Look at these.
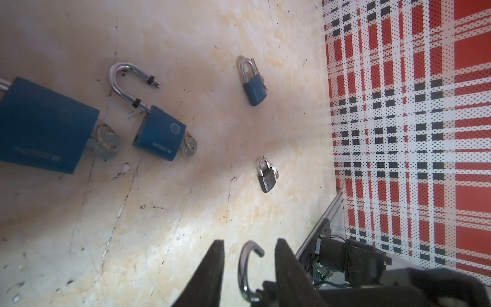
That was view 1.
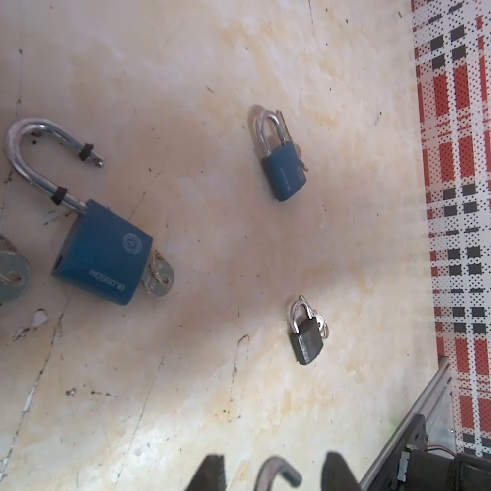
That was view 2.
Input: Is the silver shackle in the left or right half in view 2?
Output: left
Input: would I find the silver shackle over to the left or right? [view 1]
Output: left
